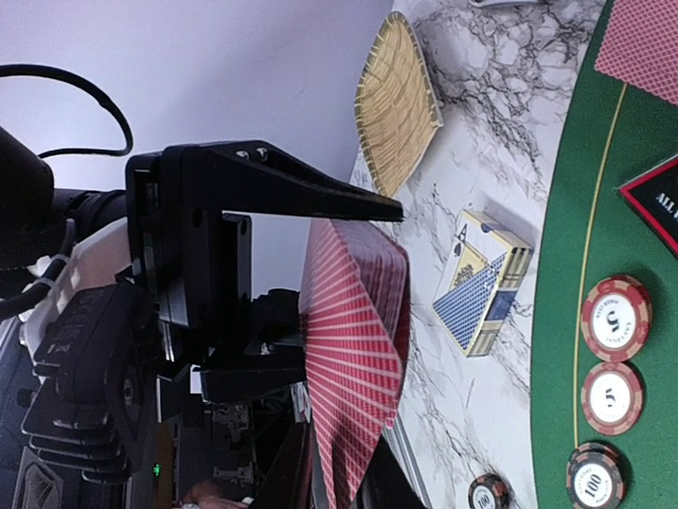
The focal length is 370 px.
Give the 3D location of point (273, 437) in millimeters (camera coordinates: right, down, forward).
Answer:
(-530, 1744, 3112)

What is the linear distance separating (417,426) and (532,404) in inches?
6.44

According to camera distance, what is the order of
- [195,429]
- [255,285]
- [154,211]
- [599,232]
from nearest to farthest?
[154,211] → [599,232] → [255,285] → [195,429]

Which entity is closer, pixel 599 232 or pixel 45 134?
pixel 599 232

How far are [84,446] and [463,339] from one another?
9.67 inches

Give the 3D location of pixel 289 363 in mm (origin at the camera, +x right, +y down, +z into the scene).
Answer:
(-17, 46, 147)

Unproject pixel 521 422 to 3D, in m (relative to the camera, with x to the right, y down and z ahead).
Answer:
(0.128, 0.114, 0.203)

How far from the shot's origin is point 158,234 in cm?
12.3

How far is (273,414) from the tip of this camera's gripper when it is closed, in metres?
3.555

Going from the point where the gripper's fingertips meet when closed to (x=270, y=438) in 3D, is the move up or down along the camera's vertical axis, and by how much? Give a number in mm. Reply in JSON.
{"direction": "down", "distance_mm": 1690}

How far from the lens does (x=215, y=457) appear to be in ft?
9.935

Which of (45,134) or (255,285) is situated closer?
(45,134)

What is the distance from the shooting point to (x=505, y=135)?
241mm

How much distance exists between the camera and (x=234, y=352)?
0.156m

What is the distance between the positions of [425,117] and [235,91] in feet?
1.086

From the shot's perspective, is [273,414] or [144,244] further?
[273,414]

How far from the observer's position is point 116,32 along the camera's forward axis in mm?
404

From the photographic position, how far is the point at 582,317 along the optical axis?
156mm

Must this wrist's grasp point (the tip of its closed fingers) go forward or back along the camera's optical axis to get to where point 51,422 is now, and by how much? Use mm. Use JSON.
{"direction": "back", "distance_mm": 39}

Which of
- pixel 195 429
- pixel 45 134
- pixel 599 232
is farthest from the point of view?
pixel 195 429

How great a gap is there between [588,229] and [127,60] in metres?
0.585

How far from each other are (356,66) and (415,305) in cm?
38.6

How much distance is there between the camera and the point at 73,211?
0.148 m

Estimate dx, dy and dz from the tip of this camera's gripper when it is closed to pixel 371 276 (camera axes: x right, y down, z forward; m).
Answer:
(0.009, -0.046, 0.000)

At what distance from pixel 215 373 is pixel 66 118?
559 millimetres

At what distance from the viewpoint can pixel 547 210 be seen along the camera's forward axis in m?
0.200

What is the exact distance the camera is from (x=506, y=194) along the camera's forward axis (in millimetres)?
241
